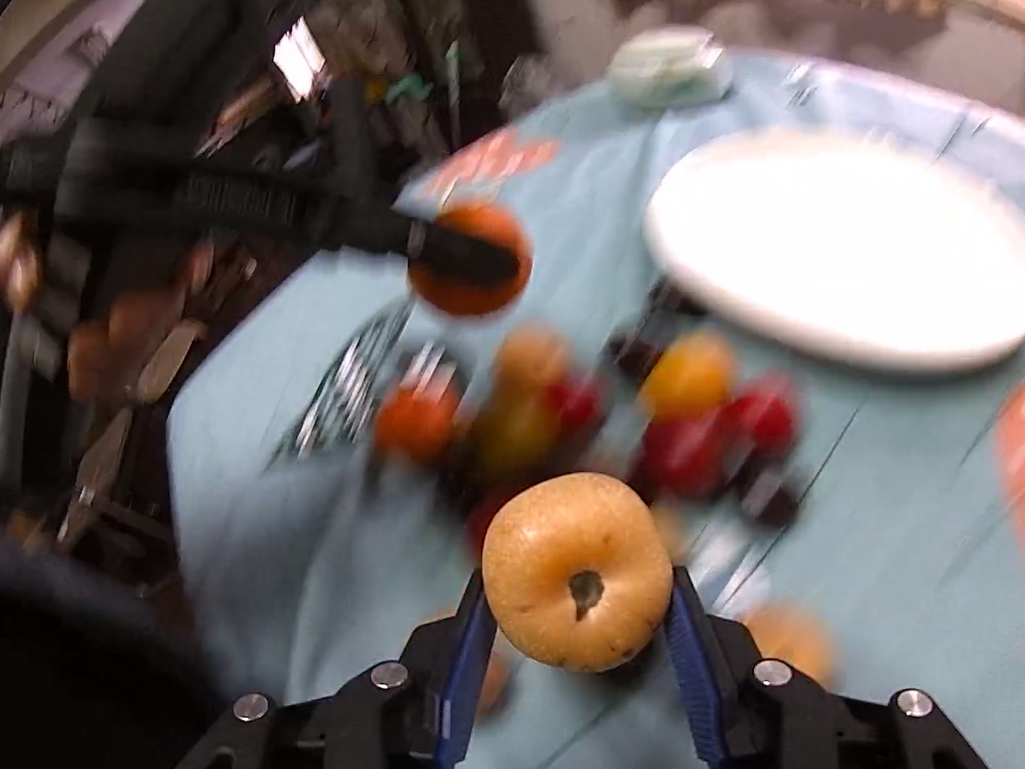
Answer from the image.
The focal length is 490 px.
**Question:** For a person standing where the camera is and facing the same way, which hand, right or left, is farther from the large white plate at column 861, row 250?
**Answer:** left

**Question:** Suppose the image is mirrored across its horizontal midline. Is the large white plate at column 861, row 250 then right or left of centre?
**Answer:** right

